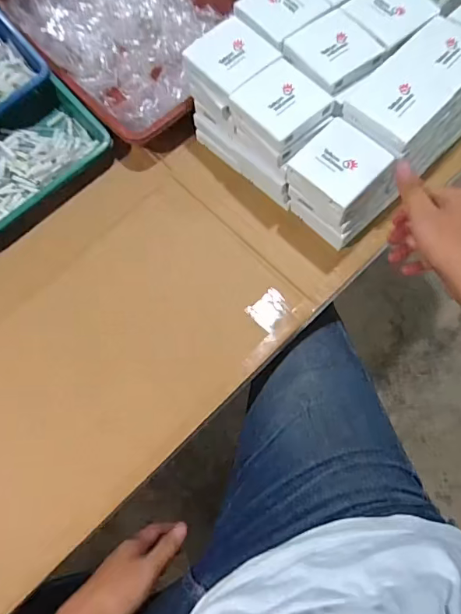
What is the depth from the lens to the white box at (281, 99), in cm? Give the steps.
Edges: (254, 133), (314, 83)
True span across the line of sight ~ 8.8 cm
Apparent span = sqrt((314 - 254)**2 + (133 - 83)**2) = 78 px
Focal length ~ 460 px
Distance = focal length * true span / apparent span = 460 * 8.8 / 78 = 51.9 cm
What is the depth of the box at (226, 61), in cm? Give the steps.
Edges: (190, 88), (254, 30)
True span across the line of sight ~ 10.2 cm
Apparent span = sqrt((254 - 190)**2 + (88 - 30)**2) = 86 px
Distance = focal length * true span / apparent span = 460 * 10.2 / 86 = 54.6 cm
